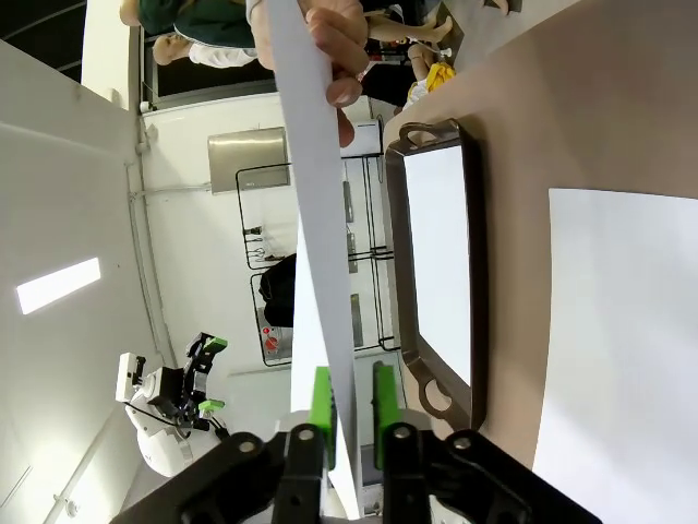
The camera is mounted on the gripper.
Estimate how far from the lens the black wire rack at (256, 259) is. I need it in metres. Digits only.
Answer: 4.152
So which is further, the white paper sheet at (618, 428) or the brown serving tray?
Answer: brown serving tray
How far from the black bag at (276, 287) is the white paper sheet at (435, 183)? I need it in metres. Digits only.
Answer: 3.684
